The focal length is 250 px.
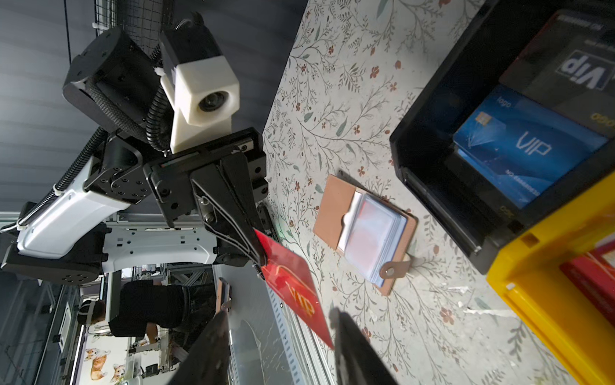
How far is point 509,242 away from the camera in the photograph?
16.8 cm

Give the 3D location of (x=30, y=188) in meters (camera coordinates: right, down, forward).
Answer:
(-0.725, -0.010, 0.577)

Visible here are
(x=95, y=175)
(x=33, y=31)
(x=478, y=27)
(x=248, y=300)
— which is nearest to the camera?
(x=478, y=27)

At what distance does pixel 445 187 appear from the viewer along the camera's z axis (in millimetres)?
265

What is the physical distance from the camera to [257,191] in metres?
0.240

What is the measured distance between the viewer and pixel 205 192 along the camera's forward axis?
0.574ft

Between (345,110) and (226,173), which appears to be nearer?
(226,173)

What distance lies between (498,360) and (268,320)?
0.477 m

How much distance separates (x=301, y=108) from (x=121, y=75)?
1.262 ft

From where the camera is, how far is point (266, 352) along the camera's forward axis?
0.612 m

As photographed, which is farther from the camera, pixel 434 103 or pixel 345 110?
pixel 345 110

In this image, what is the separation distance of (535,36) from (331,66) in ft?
0.974

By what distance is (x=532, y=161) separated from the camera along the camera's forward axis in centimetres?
21.0

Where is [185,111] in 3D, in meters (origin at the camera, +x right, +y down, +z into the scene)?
(-0.071, -0.043, 0.135)

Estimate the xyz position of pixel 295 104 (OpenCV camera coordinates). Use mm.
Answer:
(-31, -185, 553)

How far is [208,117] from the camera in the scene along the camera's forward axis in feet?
0.469

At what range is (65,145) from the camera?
1.805 ft

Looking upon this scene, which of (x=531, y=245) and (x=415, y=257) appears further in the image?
(x=415, y=257)

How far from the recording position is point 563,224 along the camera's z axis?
150mm

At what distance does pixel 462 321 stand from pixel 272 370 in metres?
0.479

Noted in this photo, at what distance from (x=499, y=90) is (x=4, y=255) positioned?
0.603 meters

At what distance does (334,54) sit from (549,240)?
399mm

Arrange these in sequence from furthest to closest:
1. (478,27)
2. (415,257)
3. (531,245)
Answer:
(415,257), (478,27), (531,245)
